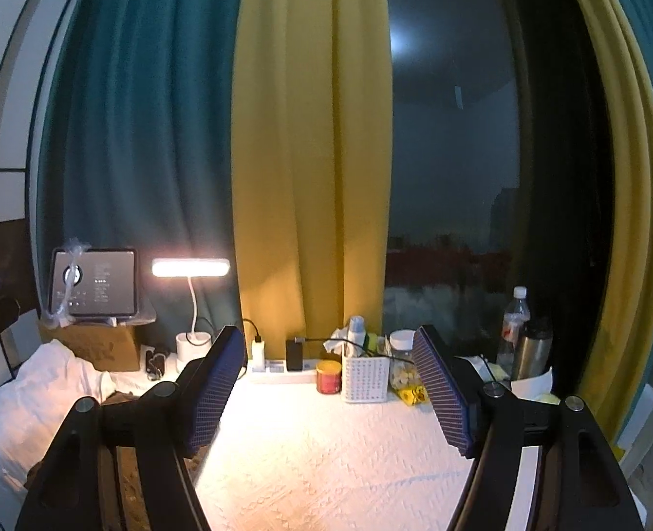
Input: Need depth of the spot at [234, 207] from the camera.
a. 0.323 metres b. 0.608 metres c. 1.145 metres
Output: b.
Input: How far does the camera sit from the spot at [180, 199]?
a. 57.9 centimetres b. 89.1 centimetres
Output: a.
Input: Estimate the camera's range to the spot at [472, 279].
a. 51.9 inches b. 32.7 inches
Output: b.
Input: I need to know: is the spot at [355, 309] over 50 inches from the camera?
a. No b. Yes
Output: a.
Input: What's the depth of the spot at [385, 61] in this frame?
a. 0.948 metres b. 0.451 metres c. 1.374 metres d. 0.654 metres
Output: b.
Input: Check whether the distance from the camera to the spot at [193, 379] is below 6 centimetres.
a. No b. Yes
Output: a.
